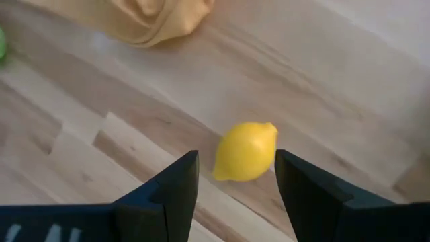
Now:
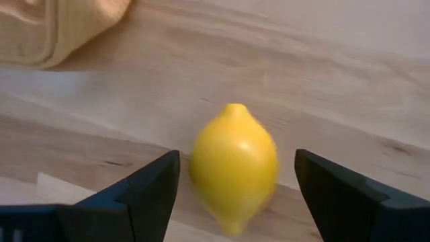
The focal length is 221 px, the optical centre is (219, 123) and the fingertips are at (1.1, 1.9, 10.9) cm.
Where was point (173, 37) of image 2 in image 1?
[221, 50]
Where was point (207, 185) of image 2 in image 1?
[223, 157]
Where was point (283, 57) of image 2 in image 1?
[289, 85]
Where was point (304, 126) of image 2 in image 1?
[289, 133]
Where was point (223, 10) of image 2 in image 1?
[259, 42]
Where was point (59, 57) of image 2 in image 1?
[150, 44]
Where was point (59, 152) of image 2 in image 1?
[127, 102]
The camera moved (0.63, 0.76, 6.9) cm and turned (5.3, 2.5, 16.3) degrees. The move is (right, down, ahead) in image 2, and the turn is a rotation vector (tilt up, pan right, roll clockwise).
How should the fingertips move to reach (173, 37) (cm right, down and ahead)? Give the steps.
In image 1: (221, 50)
Lens distortion: small
Corrected for the turn = (221, 50) rotated by (-5.3, -2.5, -16.3) degrees = (194, 75)
Disparity in y = 75 - 37 = 38 px
Pixels from centre = 75 - 123 = -48 px
Depth = (focal length · move down - pixels from centre · move ahead) / disparity = (221 · 0.76 - (-48) · 6.9) / 38 = (167.96 - (-331.2)) / 38 = 499.16 / 38 = 13.1 cm
Right of the camera = (x - centre x) · depth / focal length = (173 - 219) · 13.1 / 221 = -2.7 cm
Down from the camera = (y - centre y) · depth / focal length = (37 - 123) · 13.1 / 221 = -5.1 cm
Offset = (right, down, depth) - fingertips = (-2.7, -5.1, 13.1) - (1.1, 1.9, 10.9) = (-3.8, -7.0, 2.2) cm
Would closing now pinch that exact spot? no
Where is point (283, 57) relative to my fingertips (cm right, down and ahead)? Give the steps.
In image 1: (289, 85)
Lens distortion: small
Corrected for the turn = (289, 85) rotated by (-5.3, -2.5, -16.3) degrees = (267, 90)
Disparity in y = 90 - 57 = 33 px
Pixels from centre = 90 - 123 = -33 px
Depth = (focal length · move down - pixels from centre · move ahead) / disparity = (221 · 0.76 - (-33) · 6.9) / 33 = (167.96 - (-227.7)) / 33 = 395.66 / 33 = 12.0 cm
Right of the camera = (x - centre x) · depth / focal length = (283 - 219) · 12.0 / 221 = 3.5 cm
Down from the camera = (y - centre y) · depth / focal length = (57 - 123) · 12.0 / 221 = -3.6 cm
Offset = (right, down, depth) - fingertips = (3.5, -3.6, 12.0) - (1.1, 1.9, 10.9) = (2.4, -5.5, 1.1) cm
Would closing now pinch that exact spot? no
